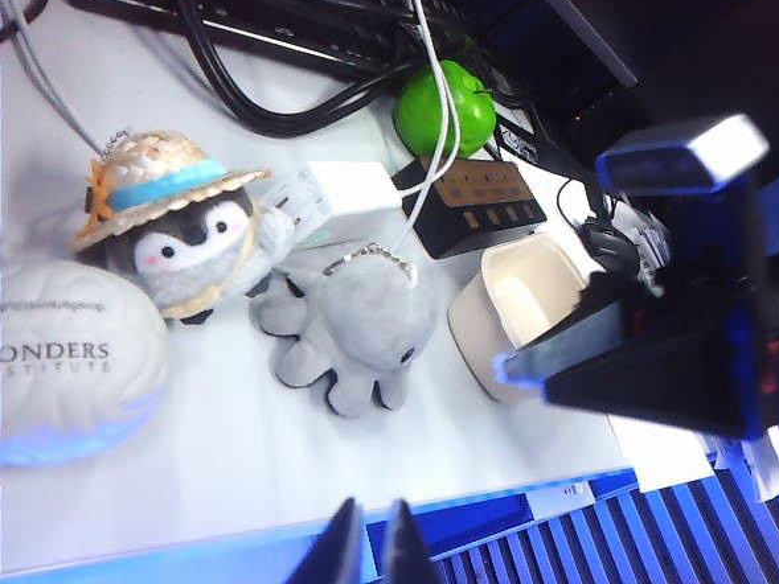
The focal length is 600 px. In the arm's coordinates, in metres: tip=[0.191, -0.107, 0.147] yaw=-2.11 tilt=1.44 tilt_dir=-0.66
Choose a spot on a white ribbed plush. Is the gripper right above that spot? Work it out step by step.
White ribbed plush: at (74, 361)
Going straight down, the gripper lands: below the picture
Offset right in the picture ≈ -0.042 m
Offset up in the picture ≈ 0.054 m
Picture right, in the arm's axes = (cos(yaw), sin(yaw)) = (cos(-2.11), sin(-2.11)) = (-0.513, -0.858)
Picture up, in the arm's axes = (-sin(yaw), cos(yaw)) = (0.858, -0.513)
Move = offset right · picture right + offset up · picture up = -0.042 · (-0.513, -0.858) + 0.054 · (0.858, -0.513) = (0.068, 0.008) m
New position = tip + move = (0.191, -0.107) + (0.068, 0.008) = (0.259, -0.099) m
Distance to move = √(0.068² + 0.008²) = 0.068 m
Lined up (within 0.02 m)? 0.068 ≥ 0.02, so no
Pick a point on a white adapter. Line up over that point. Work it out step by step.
White adapter: at (339, 202)
Going straight down, the gripper lands: below the picture
Offset right in the picture ≈ 0.022 m
Offset up in the picture ≈ 0.207 m
Picture right, in the arm's axes = (cos(yaw), sin(yaw)) = (cos(-2.11), sin(-2.11)) = (-0.513, -0.858)
Picture up, in the arm's axes = (-sin(yaw), cos(yaw)) = (0.858, -0.513)
Move = offset right · picture right + offset up · picture up = 0.022 · (-0.513, -0.858) + 0.207 · (0.858, -0.513) = (0.166, -0.125) m
New position = tip + move = (0.191, -0.107) + (0.166, -0.125) = (0.357, -0.232) m
Distance to move = √(0.166² + (-0.125)²) = 0.208 m
Lined up already (within 0.02 m)? 0.208 ≥ 0.02, so no
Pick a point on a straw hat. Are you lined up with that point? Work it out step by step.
Straw hat: at (155, 165)
Going straight down, the gripper lands: below the picture
Offset right in the picture ≈ -0.055 m
Offset up in the picture ≈ 0.129 m
Picture right, in the arm's axes = (cos(yaw), sin(yaw)) = (cos(-2.11), sin(-2.11)) = (-0.513, -0.858)
Picture up, in the arm's axes = (-sin(yaw), cos(yaw)) = (0.858, -0.513)
Move = offset right · picture right + offset up · picture up = -0.055 · (-0.513, -0.858) + 0.129 · (0.858, -0.513) = (0.139, -0.019) m
New position = tip + move = (0.191, -0.107) + (0.139, -0.019) = (0.330, -0.126) m
Distance to move = √(0.139² + (-0.019)²) = 0.140 m
Lined up (within 0.02 m)? 0.140 ≥ 0.02, so no
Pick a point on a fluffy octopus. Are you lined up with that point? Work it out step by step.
Fluffy octopus: at (359, 325)
Going straight down, the gripper lands: below the picture
Offset right in the picture ≈ 0.051 m
Offset up in the picture ≈ 0.145 m
Picture right, in the arm's axes = (cos(yaw), sin(yaw)) = (cos(-2.11), sin(-2.11)) = (-0.513, -0.858)
Picture up, in the arm's axes = (-sin(yaw), cos(yaw)) = (0.858, -0.513)
Move = offset right · picture right + offset up · picture up = 0.051 · (-0.513, -0.858) + 0.145 · (0.858, -0.513) = (0.098, -0.118) m
New position = tip + move = (0.191, -0.107) + (0.098, -0.118) = (0.289, -0.225) m
Distance to move = √(0.098² + (-0.118)²) = 0.153 m
Lined up (within 0.02 m)? 0.153 ≥ 0.02, so no
